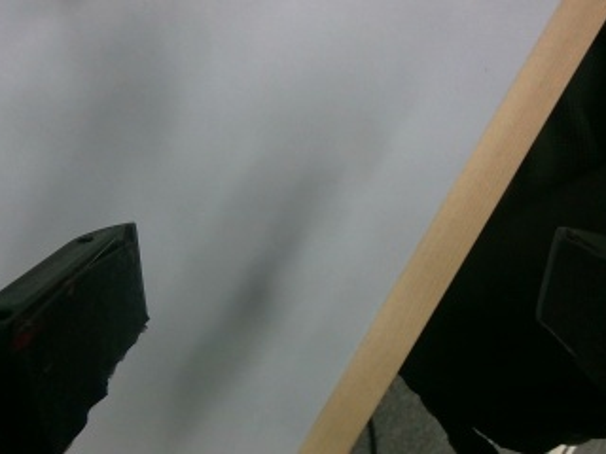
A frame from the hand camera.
Depth of the point at <343, 407> from the viewer?
=> 0.206 m
Please determine how far apart the point at <404, 337> and the point at <368, 371> are.
=> 0.025 m
the camera and the point at <404, 337> less than 0.09 m apart?
=> no
Would you say the point at <368, 371> or the point at <273, 91> is farther from the camera?
=> the point at <368, 371>
At what distance from the camera does the point at <377, 36> appear?
=> 0.173 m
